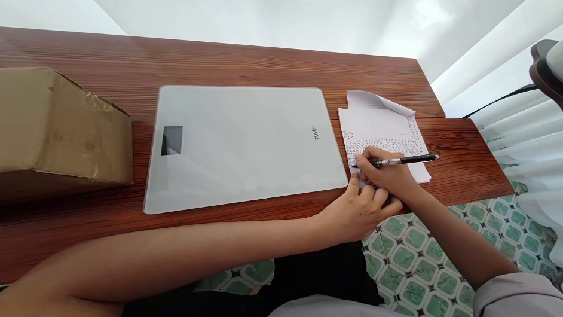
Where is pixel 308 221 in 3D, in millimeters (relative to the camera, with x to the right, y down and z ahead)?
(36, 107, 246)

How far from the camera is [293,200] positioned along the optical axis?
0.293 metres

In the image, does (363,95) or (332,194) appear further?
(363,95)

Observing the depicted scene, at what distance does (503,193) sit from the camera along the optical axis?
0.276 metres

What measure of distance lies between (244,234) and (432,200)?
26.3 centimetres

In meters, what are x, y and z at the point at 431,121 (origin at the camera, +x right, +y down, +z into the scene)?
(0.333, -0.113, 0.348)

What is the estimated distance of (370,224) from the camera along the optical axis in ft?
0.804

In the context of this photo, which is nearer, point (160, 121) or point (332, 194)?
point (332, 194)

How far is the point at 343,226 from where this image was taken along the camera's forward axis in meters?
0.236

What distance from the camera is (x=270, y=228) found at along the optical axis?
9.48 inches

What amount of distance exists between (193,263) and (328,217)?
0.500ft

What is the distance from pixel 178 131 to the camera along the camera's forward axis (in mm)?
336

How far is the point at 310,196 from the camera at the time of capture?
0.295 m

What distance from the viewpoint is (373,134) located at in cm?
33.5

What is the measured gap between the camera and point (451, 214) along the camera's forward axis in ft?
0.738

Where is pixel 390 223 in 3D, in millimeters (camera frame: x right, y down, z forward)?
(460, 371, 716)

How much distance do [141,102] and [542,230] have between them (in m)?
1.686

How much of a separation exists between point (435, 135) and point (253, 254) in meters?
0.424

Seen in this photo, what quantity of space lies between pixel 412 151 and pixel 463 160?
12.1 cm

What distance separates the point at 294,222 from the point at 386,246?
69.9cm
